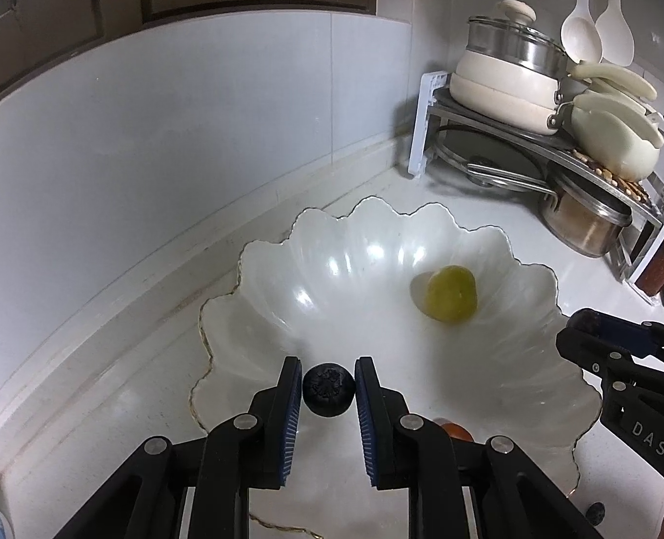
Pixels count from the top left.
| proximity winner the surface at (351, 118) vs the surface at (232, 334) | The surface at (232, 334) |
| proximity winner the white counter near (146, 388) vs the tiled wall near (136, 153) | The tiled wall |
| proximity winner the blueberry near (328, 390) vs the white scalloped bowl near (253, 270) | The blueberry |
